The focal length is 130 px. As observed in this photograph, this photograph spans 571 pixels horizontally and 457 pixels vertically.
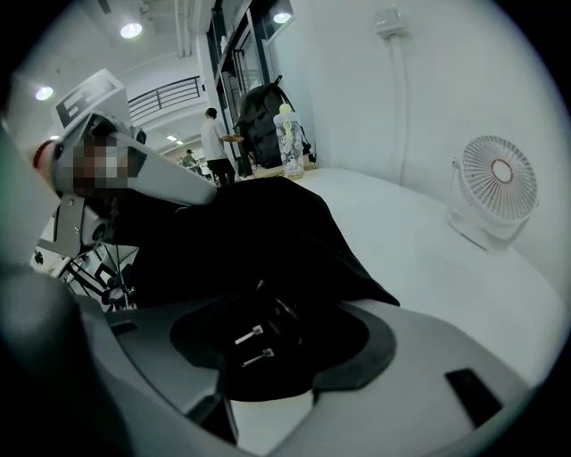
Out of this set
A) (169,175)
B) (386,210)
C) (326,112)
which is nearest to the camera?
(169,175)

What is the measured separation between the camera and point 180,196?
89mm

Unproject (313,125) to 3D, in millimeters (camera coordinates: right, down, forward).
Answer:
(145, -462, 532)

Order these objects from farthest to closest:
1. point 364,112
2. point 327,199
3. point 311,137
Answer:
point 311,137, point 364,112, point 327,199

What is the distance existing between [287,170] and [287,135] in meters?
0.11

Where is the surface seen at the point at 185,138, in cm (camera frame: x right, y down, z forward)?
(-312.3, -278.2, 333.0)

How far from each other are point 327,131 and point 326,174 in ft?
0.70

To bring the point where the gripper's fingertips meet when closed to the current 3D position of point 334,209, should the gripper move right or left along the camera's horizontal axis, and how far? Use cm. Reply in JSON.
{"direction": "right", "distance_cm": 11.0}

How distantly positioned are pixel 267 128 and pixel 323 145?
0.26 m

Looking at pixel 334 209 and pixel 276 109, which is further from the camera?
pixel 276 109

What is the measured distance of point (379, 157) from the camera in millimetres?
368

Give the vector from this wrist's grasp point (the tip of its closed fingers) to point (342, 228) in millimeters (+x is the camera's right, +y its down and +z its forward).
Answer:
(103, -47, 99)

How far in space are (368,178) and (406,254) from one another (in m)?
0.33

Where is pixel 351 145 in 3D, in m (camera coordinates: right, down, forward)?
(0.263, -0.306, 0.437)

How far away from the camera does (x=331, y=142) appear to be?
500 millimetres

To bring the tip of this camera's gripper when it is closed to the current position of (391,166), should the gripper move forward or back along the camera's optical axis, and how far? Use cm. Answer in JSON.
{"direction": "forward", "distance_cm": 23.9}

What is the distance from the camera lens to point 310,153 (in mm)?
619

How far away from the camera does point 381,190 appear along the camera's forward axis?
0.30 metres

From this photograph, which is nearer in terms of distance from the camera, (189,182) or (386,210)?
(189,182)

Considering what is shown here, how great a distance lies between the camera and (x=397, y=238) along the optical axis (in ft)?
0.54

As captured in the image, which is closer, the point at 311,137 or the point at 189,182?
the point at 189,182

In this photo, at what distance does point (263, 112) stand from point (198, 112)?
4445 mm

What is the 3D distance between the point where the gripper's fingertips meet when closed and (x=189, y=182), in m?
0.11

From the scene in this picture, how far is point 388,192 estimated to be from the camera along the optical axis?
28.6cm

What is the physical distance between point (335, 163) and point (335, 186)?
0.25 m

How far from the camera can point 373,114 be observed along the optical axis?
0.31 metres

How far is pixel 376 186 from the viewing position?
32.8 centimetres
